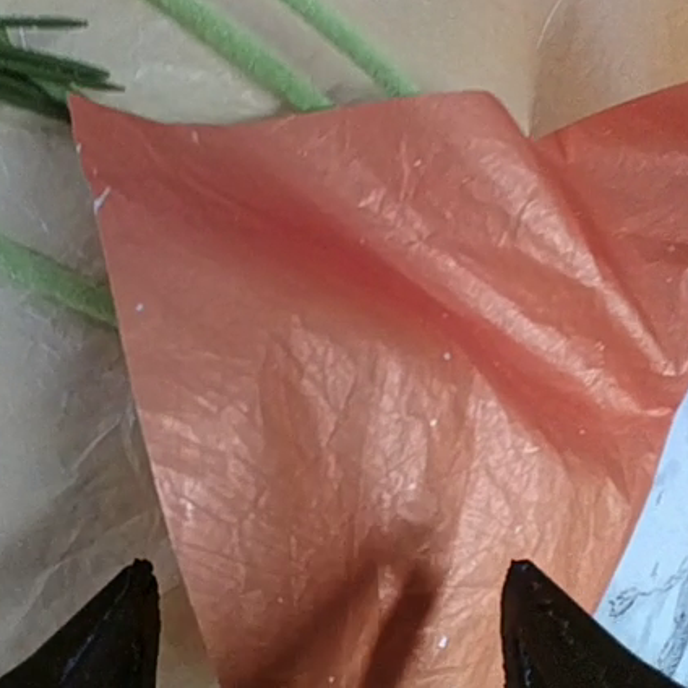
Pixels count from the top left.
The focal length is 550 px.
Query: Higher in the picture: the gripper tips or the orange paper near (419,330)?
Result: the orange paper near (419,330)
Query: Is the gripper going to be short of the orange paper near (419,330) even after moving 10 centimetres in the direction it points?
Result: no
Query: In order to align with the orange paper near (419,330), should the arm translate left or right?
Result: right
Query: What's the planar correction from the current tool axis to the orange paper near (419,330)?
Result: 2.2 centimetres to the right; 2.7 centimetres up
